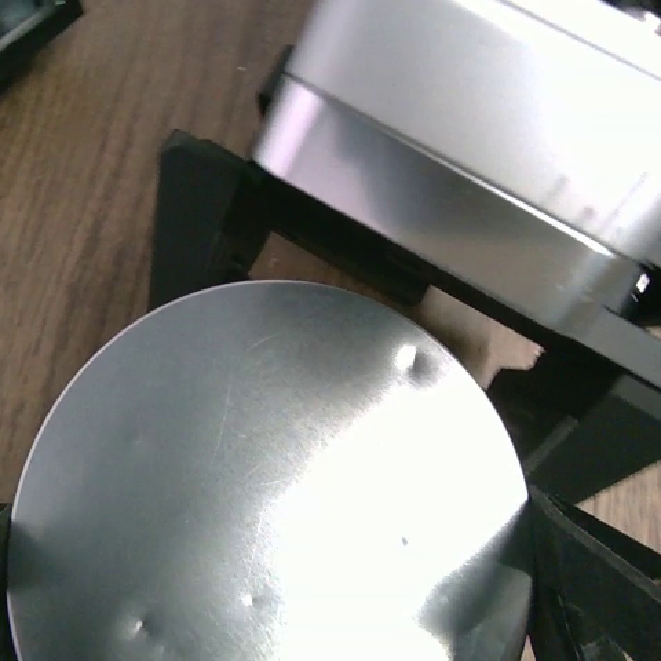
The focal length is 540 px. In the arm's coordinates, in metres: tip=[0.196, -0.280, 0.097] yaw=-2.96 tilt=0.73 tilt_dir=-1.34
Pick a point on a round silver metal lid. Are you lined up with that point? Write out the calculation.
Round silver metal lid: pixel (273, 475)
Spot straight below the gripper: (274, 531)
Gap right in the image ≈ 0.000 m
Gap up in the image ≈ 0.009 m
Image right, in the arm's axes = (cos(yaw), sin(yaw)) = (cos(-2.96), sin(-2.96)) = (-0.984, -0.181)
Image up, in the arm's axes = (-sin(yaw), cos(yaw)) = (0.181, -0.984)
Move = gap right × image right + gap up × image up = 0.000 × (-0.984, -0.181) + 0.009 × (0.181, -0.984) = (0.002, -0.009) m
Target = tip + move = (0.196, -0.280) + (0.002, -0.009) = (0.198, -0.289) m
Distance to move = √(0.002² + (-0.009)²) = 0.009 m
Lined up (within 0.02 m)? 0.009 < 0.02, so yes
